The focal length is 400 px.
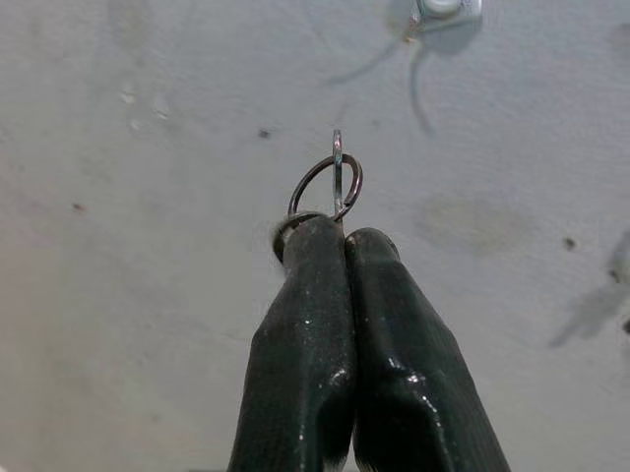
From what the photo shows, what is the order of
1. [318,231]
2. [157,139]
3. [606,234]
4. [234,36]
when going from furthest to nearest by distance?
[157,139], [234,36], [606,234], [318,231]

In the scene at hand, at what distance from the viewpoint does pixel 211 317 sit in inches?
15.99

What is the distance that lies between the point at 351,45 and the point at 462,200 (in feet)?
0.447

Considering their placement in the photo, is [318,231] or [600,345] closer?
[318,231]

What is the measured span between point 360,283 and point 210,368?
1.298 feet

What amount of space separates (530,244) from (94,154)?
16.26 inches

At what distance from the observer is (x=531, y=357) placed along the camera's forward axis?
0.292 m

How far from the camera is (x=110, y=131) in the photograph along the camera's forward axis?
0.398m

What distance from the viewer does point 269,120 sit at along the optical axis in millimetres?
327

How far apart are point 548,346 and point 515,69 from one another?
7.62 inches

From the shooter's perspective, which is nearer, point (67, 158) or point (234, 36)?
point (234, 36)

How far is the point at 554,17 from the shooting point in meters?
0.237

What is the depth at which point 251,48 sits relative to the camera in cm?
31.7

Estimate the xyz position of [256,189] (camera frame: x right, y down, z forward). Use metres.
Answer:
(-0.050, -0.037, 0.347)

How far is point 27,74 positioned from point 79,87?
7.8cm

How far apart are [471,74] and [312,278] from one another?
0.800 ft

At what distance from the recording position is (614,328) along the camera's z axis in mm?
266

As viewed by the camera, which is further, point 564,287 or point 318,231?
point 564,287

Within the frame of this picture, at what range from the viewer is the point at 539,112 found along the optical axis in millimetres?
252

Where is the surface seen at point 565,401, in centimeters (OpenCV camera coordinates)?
(18.5, 12.4, 29.0)

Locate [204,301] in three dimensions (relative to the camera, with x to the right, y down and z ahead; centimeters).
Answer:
(-11.1, 7.0, 40.5)

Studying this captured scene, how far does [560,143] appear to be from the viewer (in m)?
0.252

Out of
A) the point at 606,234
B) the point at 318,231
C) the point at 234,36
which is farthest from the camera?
the point at 234,36
